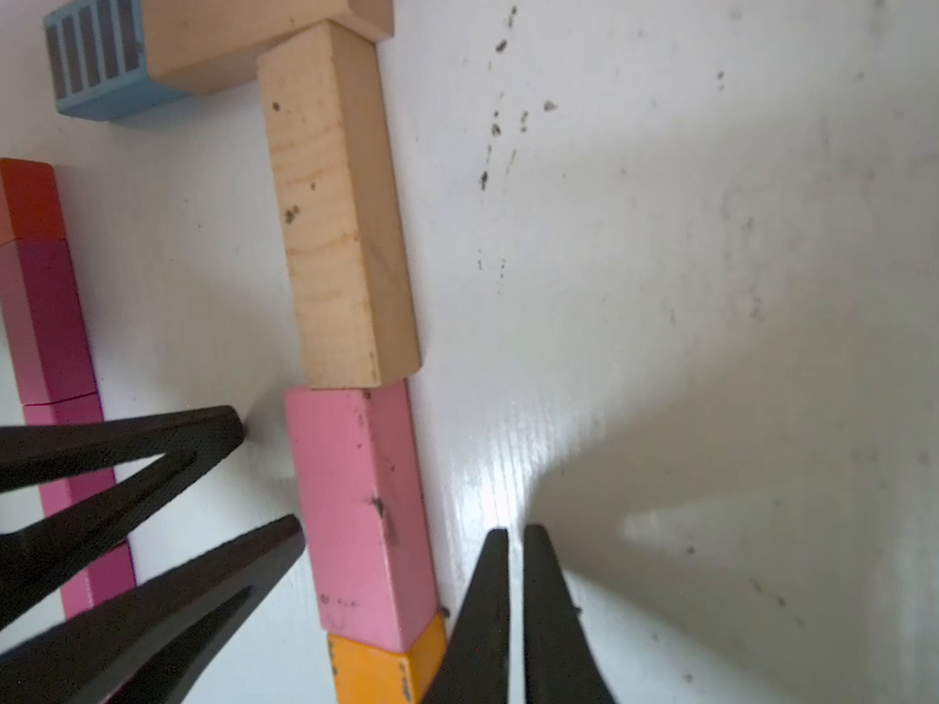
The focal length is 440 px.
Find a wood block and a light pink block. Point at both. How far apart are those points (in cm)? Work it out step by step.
Wood block: pixel (255, 1), depth ≈ 10.2 cm
Light pink block: pixel (359, 512), depth ≈ 10.6 cm
Difference across the image ≈ 11.6 cm
Depth difference = 10.6 - 10.2 = 0.4 cm
Distance = √(difference across the image² + depth difference²) = √(11.6² + 0.4²) = 11.6 cm
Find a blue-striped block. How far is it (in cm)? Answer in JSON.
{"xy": [94, 56], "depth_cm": 13.2}
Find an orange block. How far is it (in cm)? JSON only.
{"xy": [382, 667], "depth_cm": 10.9}
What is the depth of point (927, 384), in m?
0.072
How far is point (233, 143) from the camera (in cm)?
13.0
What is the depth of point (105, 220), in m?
0.165
